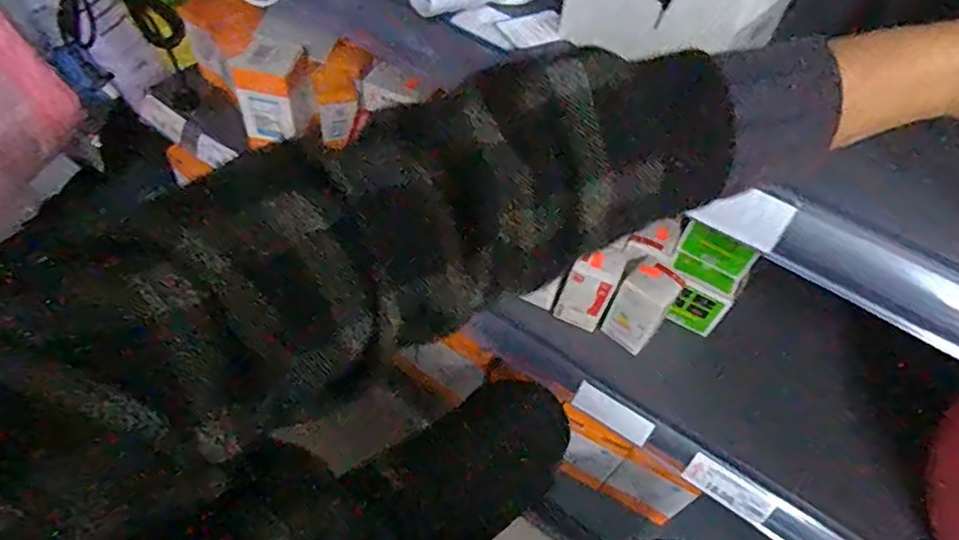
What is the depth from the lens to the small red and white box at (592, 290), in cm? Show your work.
Opposite edges: (613, 247), (574, 326)
True span parallel to the image plane ≈ 10.1 cm
Span in the image = √((613 − 574)² + (326 − 247)²) = 88 px
Focal length ≈ 600 px
Distance from the camera = focal length × true span ÷ span in the image = 600 × 10.1 ÷ 88 = 68.9 cm
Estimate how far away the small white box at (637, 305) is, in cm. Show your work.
Opposite edges: (665, 264), (616, 342)
True span parallel to the image plane ≈ 10.3 cm
Span in the image = √((665 − 616)² + (342 − 264)²) = 92 px
Distance from the camera = focal length × true span ÷ span in the image = 600 × 10.3 ÷ 92 = 67.2 cm
